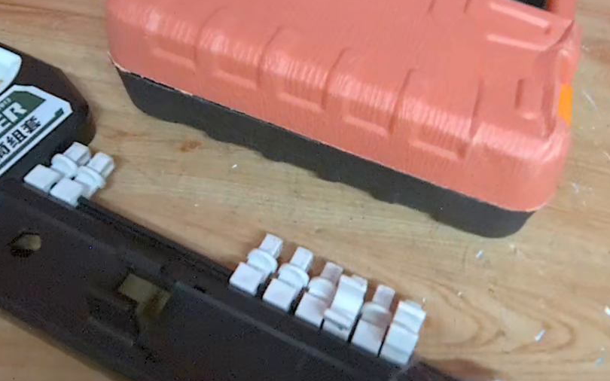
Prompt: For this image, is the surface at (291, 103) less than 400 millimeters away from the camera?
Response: Yes

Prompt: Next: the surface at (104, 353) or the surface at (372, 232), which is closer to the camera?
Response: The surface at (104, 353)

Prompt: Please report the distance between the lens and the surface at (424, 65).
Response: Approx. 193 millimeters

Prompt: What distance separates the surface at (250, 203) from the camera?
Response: Approx. 216 millimeters

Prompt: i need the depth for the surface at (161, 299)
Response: Approx. 175 millimeters

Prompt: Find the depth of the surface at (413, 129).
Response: Approx. 183 millimeters

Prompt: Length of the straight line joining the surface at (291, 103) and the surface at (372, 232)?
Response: Approx. 60 millimeters

